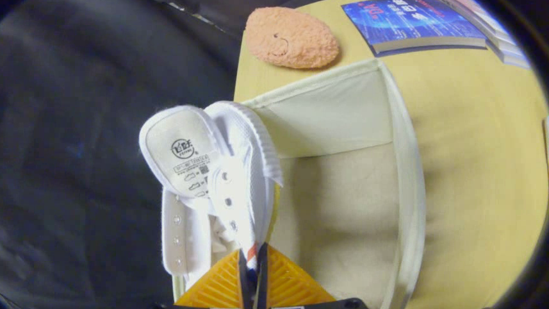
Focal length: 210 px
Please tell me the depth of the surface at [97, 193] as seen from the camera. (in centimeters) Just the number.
30.1
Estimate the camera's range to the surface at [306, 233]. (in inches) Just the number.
11.7
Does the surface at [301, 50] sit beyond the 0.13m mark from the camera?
Yes.
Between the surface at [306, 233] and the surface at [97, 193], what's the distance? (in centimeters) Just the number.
40.4
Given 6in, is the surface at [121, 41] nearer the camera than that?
No.
